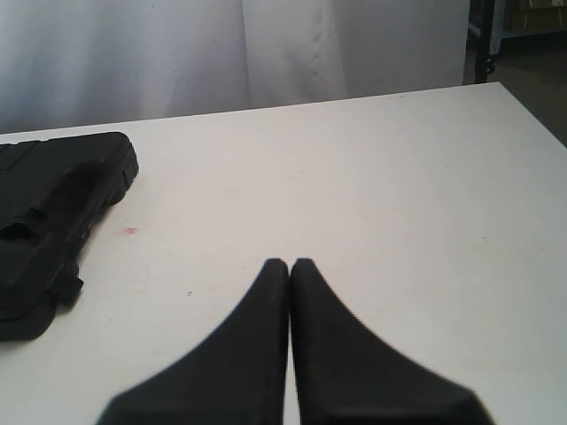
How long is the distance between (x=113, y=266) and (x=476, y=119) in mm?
472

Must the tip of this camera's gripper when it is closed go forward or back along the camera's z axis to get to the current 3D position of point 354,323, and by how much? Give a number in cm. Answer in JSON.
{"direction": "back", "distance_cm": 3.8}

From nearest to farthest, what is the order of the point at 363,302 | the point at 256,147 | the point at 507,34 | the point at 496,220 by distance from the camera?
the point at 363,302, the point at 496,220, the point at 256,147, the point at 507,34

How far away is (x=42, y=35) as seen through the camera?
0.77m

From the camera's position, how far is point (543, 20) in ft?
10.05

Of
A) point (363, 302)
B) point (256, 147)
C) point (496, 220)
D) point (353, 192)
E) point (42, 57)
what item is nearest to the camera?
point (363, 302)

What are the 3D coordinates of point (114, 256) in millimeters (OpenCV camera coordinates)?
(-164, 60, 429)

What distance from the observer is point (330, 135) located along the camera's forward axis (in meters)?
0.59

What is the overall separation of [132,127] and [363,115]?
35.9 cm

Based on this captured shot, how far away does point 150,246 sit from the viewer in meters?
0.43

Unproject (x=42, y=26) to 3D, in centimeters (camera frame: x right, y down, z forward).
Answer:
(-41.4, -29.0, 75.8)

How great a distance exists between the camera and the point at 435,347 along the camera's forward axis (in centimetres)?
30.2

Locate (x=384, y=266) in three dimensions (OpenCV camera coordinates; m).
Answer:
(0.087, 0.061, 0.371)

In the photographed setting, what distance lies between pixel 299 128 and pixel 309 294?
21.08 inches

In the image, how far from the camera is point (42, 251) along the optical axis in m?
0.36

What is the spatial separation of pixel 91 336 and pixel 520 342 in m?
0.32

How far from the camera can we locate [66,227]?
0.41 m

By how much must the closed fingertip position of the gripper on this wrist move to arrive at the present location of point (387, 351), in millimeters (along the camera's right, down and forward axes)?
(15, -8, -49)

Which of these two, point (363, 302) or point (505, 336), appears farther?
point (363, 302)

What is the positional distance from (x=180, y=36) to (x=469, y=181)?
54.6 cm

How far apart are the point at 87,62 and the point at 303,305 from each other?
824 millimetres

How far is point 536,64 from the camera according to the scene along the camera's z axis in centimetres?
291.9

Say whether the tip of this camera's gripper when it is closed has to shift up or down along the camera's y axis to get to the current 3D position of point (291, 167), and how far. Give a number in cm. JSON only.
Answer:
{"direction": "up", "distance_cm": 6.6}

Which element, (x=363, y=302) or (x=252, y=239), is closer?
(x=363, y=302)

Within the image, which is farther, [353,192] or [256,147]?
[256,147]

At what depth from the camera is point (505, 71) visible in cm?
288.7

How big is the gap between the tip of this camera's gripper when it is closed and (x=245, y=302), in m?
0.03
